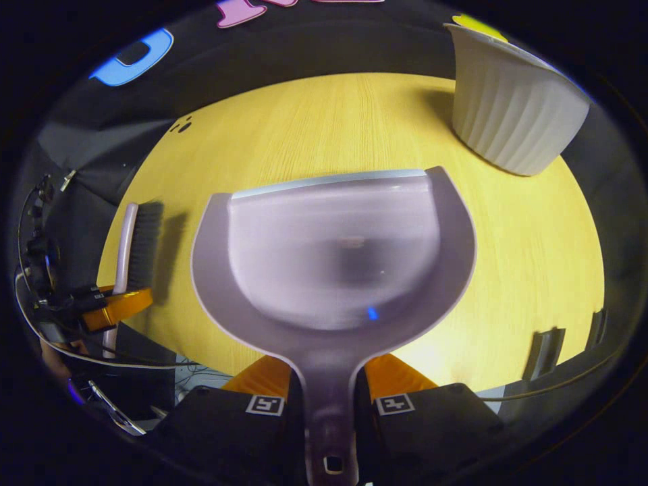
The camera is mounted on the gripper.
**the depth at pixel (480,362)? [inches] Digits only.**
5.5

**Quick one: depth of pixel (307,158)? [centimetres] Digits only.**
26.5

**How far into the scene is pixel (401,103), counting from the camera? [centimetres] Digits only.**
29.0

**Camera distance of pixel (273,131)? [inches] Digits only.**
12.1

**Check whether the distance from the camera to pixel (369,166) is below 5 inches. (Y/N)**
N.

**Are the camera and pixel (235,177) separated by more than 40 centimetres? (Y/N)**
N.

